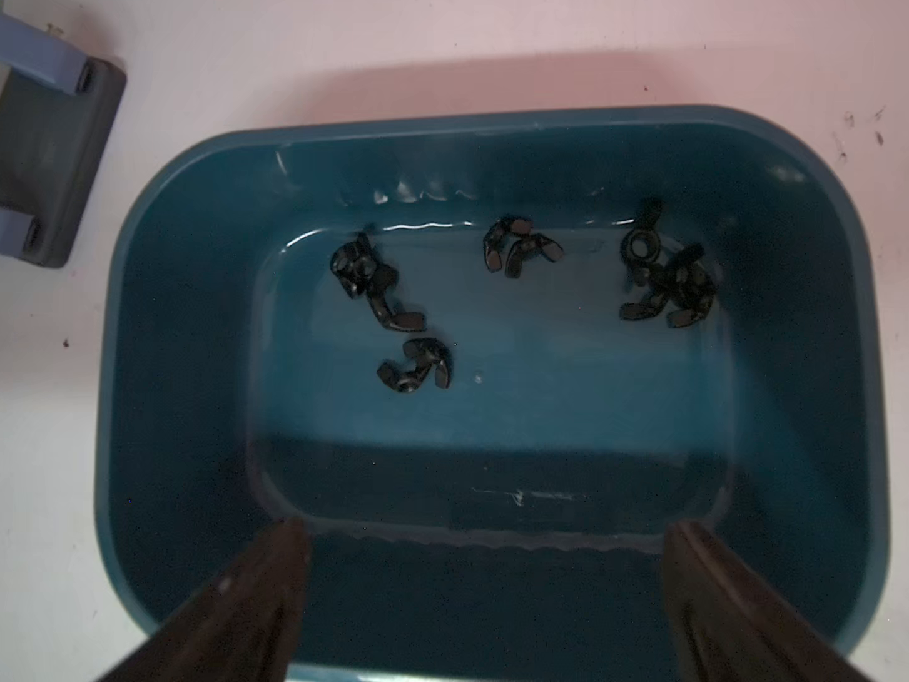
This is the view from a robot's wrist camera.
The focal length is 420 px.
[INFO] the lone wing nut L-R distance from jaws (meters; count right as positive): -0.039
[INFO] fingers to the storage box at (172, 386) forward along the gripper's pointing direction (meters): 0.075
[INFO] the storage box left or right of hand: left
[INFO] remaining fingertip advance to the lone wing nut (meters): 0.104
